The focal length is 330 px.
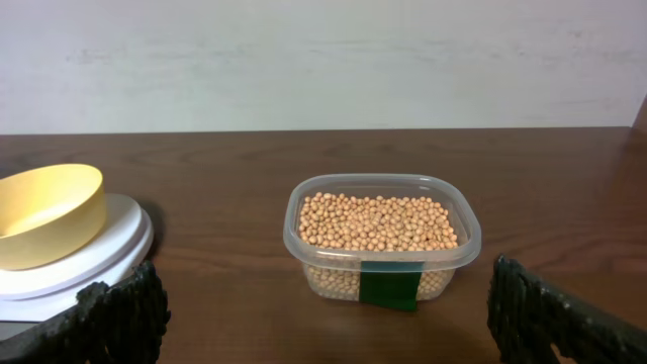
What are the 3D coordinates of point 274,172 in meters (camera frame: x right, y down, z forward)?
(-0.068, -0.012, 0.486)

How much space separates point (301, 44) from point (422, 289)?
43.2 cm

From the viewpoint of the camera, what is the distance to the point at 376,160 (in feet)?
1.677

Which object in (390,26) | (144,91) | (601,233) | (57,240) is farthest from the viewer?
(144,91)

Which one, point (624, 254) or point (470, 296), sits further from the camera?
point (624, 254)

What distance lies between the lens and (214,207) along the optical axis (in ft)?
1.363

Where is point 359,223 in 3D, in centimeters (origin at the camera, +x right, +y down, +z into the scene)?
(3.5, 3.9, 29.4)

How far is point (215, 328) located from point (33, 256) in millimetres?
158

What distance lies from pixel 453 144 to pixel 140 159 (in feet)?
1.720

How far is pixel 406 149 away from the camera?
545 mm

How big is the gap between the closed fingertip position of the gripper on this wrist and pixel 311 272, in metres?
0.181

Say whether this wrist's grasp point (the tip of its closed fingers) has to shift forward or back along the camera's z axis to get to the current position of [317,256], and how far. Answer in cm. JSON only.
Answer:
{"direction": "forward", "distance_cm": 15.1}

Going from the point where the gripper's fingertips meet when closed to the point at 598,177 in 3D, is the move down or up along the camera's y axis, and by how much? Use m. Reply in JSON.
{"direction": "up", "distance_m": 0.039}

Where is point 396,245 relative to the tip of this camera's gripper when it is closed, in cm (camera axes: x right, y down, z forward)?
(6.3, 1.8, 17.4)

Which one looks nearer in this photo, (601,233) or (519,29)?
(601,233)

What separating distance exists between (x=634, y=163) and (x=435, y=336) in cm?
44.4

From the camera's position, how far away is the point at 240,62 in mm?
558

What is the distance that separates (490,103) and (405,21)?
0.729ft

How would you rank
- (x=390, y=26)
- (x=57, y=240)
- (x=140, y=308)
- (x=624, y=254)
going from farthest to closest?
(x=390, y=26) → (x=624, y=254) → (x=57, y=240) → (x=140, y=308)

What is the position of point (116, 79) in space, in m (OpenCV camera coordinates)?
(-0.358, -0.177, 0.572)

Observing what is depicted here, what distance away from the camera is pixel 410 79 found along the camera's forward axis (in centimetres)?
57.5

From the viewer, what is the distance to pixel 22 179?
32.3 centimetres

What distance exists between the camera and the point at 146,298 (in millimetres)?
89

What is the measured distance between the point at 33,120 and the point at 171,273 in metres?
0.530

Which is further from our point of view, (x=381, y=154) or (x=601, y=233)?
(x=381, y=154)

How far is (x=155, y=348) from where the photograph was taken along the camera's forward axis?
0.093m

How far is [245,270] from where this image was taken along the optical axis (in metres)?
0.324
